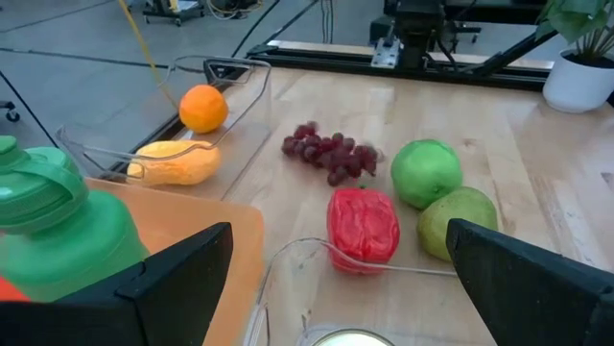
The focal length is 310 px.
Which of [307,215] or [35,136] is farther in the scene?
[35,136]

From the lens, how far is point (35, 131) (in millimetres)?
2076

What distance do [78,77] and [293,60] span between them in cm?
297.9

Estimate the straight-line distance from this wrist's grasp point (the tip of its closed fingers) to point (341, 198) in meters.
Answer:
0.195

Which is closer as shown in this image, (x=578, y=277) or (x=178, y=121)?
(x=578, y=277)

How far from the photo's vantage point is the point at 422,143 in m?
0.349

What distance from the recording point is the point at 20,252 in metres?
0.169

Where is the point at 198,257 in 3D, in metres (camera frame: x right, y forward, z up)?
(-0.029, 0.081, -0.021)

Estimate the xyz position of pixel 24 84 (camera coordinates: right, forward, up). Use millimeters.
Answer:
(-2498, 2699, 806)

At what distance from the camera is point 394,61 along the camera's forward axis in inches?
26.66

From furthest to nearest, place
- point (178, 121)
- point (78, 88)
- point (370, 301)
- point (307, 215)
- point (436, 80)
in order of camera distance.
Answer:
1. point (78, 88)
2. point (436, 80)
3. point (178, 121)
4. point (307, 215)
5. point (370, 301)

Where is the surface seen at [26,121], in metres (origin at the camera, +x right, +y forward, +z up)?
(-2.009, 2.183, 0.387)

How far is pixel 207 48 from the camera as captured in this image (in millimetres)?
3211

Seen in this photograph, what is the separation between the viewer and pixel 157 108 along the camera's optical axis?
19.98 inches

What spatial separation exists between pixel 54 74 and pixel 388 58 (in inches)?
133.96

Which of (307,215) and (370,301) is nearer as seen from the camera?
(370,301)

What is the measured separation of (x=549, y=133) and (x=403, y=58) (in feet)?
1.008

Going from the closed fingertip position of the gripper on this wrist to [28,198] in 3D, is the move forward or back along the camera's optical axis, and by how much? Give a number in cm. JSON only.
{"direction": "forward", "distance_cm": 3.8}

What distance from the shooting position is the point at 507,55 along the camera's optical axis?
1.925ft

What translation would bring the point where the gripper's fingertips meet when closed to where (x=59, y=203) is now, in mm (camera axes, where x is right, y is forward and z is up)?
(-139, 49, 5)

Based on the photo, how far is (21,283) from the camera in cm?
17.1

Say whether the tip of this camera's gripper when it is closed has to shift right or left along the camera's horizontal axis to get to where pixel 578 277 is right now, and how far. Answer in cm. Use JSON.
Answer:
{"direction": "right", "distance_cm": 4.5}

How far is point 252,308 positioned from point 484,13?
1.045m

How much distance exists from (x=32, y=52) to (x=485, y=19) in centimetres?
431.8

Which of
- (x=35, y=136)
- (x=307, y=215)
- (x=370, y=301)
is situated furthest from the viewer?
(x=35, y=136)

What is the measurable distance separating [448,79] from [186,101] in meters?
0.507

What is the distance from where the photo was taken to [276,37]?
3344 millimetres
